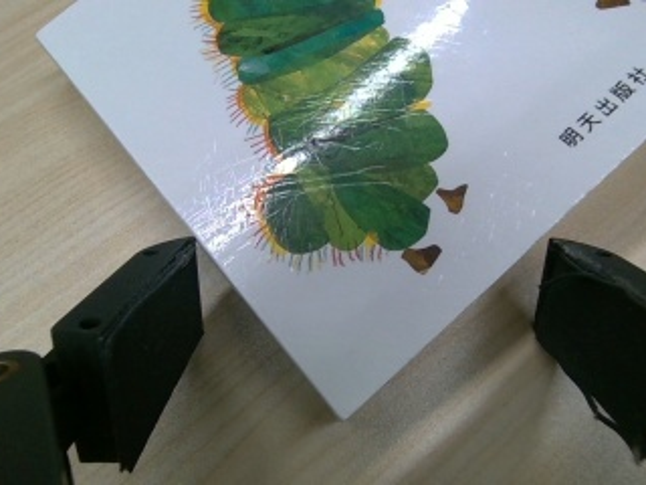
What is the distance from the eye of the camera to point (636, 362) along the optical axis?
2.55 inches

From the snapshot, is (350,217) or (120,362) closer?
(120,362)

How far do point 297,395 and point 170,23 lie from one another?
9.8 cm

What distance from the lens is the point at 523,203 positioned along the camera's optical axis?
0.281ft

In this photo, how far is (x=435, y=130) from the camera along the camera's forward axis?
9.3cm

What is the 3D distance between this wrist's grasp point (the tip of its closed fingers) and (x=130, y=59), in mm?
82

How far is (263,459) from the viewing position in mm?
93

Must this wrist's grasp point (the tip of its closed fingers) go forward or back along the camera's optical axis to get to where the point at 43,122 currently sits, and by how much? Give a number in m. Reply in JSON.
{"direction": "forward", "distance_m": 0.019}

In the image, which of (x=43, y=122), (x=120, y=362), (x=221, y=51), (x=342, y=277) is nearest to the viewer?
(x=120, y=362)

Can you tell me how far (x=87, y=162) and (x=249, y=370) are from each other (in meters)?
0.076

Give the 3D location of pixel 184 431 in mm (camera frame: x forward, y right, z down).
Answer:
(96, -30, 41)

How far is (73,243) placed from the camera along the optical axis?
0.114 m

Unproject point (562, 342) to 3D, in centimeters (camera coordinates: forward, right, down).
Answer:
(8.3, 4.6, 1.9)

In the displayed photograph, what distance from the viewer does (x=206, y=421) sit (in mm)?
96

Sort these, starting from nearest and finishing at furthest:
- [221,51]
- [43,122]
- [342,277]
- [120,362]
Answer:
1. [120,362]
2. [342,277]
3. [221,51]
4. [43,122]

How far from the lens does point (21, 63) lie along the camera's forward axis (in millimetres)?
141

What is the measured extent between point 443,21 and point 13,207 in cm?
12.1

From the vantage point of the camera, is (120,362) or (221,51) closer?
(120,362)

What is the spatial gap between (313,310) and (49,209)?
82 mm

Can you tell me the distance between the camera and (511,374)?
0.098m

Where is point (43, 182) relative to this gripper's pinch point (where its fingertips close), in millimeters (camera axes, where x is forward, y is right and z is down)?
(10, -91, -23)

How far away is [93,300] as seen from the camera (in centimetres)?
6.8

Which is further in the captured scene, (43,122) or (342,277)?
(43,122)

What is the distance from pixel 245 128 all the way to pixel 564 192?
69mm

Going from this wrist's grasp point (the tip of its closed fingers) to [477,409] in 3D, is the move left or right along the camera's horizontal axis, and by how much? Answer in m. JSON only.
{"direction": "right", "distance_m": 0.021}

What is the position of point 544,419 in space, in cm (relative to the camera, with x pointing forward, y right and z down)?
(9.4, 4.8, 3.9)
